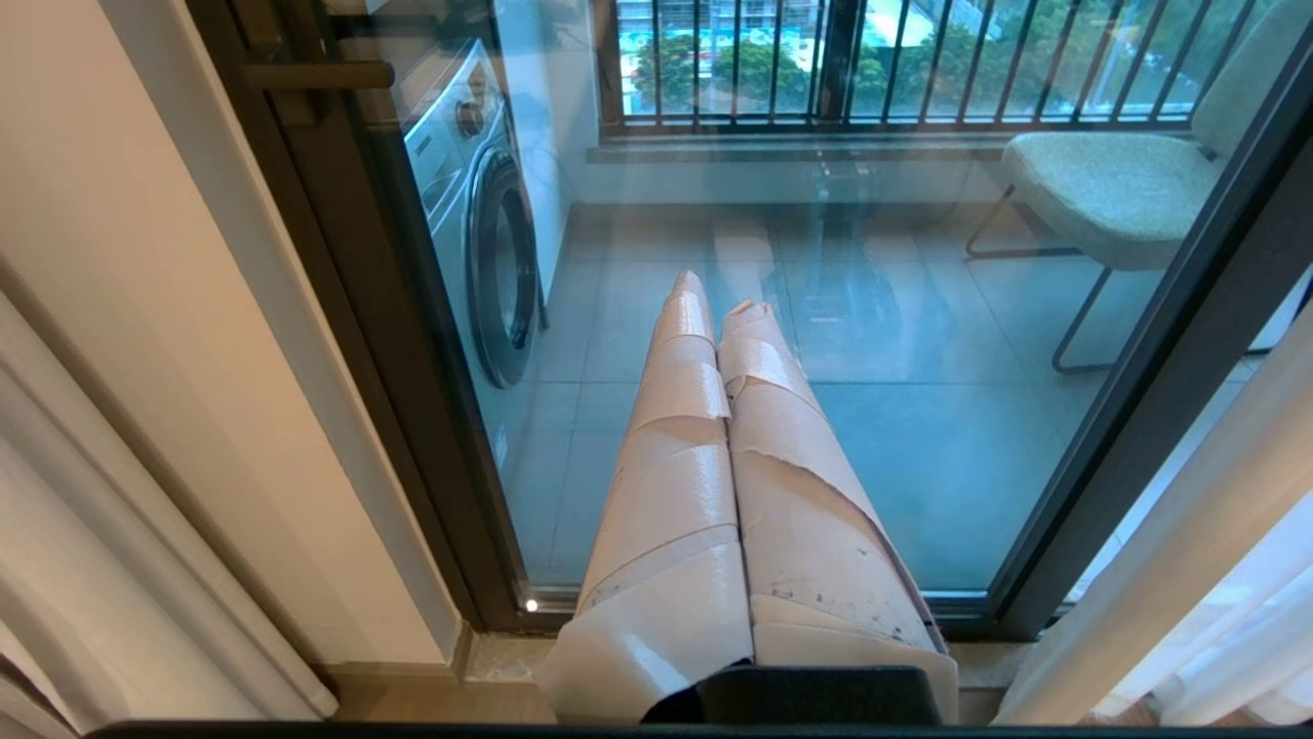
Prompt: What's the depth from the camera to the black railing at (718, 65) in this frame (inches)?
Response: 23.8 inches from the camera.

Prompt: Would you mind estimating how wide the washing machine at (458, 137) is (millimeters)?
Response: Looks like 111 millimeters.

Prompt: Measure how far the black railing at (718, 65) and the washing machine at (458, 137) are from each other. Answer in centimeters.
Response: I get 26.3 centimeters.

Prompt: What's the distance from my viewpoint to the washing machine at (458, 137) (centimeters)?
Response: Its depth is about 65.6 centimeters.

